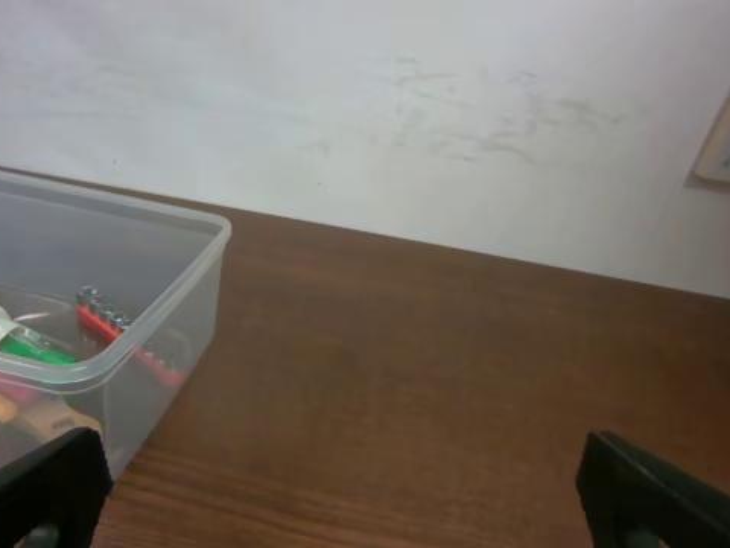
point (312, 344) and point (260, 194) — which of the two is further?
point (260, 194)

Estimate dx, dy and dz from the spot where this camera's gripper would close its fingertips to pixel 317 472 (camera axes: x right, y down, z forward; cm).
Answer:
(-2.4, 8.7, 20.7)

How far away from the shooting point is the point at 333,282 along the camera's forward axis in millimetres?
509

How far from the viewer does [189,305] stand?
294 millimetres

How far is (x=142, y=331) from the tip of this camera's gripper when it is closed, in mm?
173

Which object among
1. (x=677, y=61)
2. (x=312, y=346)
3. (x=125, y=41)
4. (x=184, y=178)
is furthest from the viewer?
(x=184, y=178)

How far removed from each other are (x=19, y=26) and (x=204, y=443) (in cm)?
56.3

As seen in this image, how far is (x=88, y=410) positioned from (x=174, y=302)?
6.9cm

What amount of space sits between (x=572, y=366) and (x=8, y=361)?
1.387ft

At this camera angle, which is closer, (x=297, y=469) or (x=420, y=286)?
(x=297, y=469)

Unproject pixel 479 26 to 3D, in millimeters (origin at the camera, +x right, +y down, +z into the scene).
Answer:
(120, -259, 521)

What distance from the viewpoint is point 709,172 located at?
22.10 inches

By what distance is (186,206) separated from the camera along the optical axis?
626 mm

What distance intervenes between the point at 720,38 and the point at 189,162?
1.956 feet

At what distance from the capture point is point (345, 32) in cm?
53.5

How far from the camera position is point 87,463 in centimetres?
8.6

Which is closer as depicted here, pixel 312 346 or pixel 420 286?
pixel 312 346

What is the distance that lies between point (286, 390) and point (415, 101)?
0.365m

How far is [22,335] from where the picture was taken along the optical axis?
28.1cm

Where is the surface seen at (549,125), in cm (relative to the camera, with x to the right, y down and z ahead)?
(20.6, -16.6, 56.1)

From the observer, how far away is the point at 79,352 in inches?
13.85

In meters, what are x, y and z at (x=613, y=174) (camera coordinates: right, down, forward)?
(0.285, -0.115, 0.580)

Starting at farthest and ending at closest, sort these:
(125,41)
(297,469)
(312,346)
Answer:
(125,41)
(312,346)
(297,469)

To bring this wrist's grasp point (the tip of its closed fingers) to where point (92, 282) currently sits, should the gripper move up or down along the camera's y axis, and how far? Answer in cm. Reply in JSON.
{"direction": "up", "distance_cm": 2.8}

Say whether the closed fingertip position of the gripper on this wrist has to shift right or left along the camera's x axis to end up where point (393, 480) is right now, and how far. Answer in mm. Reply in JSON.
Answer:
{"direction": "right", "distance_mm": 23}

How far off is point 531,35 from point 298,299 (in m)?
0.364

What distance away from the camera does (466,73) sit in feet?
1.784
